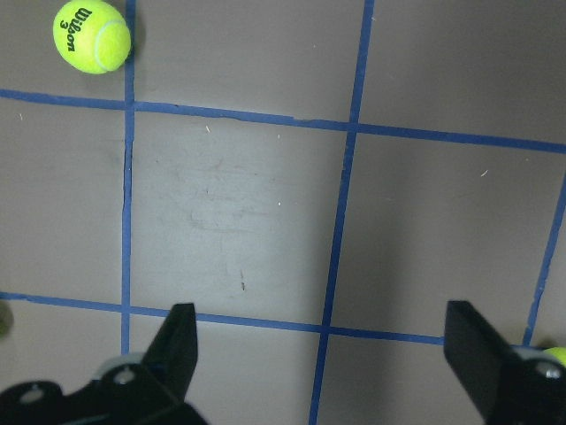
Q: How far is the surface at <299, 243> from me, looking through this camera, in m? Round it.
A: 0.47 m from the camera.
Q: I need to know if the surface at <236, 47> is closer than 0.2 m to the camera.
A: No.
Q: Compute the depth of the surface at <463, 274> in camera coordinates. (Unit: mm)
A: 472 mm from the camera.
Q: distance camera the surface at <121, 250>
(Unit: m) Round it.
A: 0.47 m, roughly.
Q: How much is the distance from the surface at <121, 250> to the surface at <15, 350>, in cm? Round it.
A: About 19 cm.
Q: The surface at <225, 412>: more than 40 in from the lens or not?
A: No.
